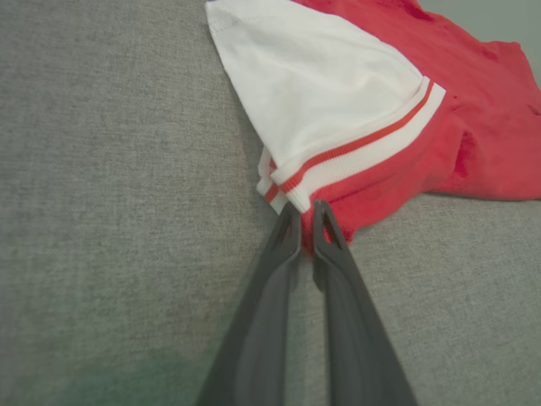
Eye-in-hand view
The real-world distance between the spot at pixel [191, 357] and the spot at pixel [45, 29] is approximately 15cm.
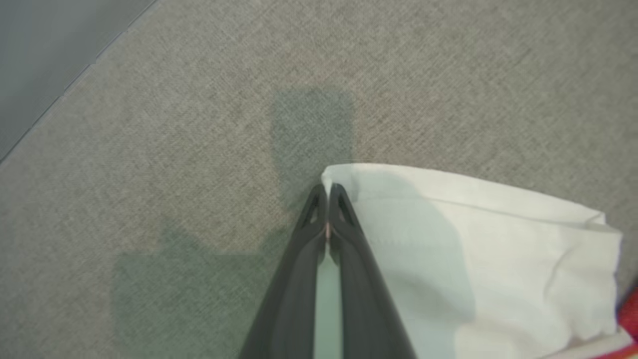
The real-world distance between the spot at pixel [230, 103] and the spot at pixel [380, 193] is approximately 7cm.
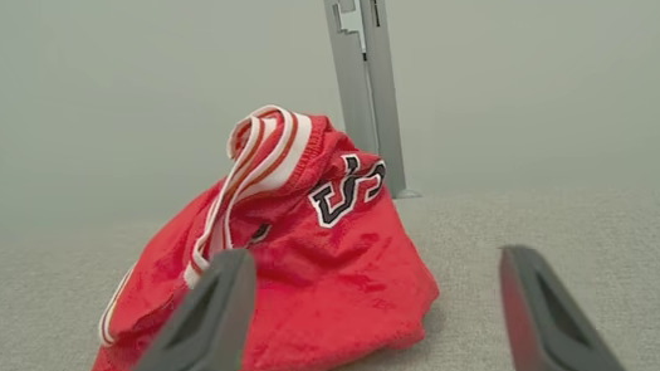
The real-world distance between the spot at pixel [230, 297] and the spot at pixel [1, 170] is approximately 100cm.
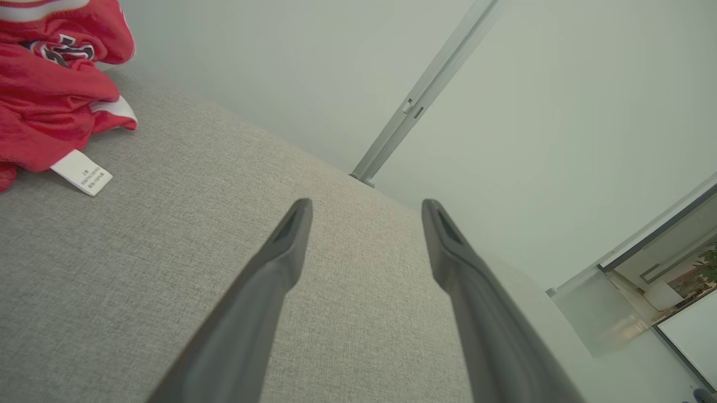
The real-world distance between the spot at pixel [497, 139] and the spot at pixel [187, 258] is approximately 81cm.
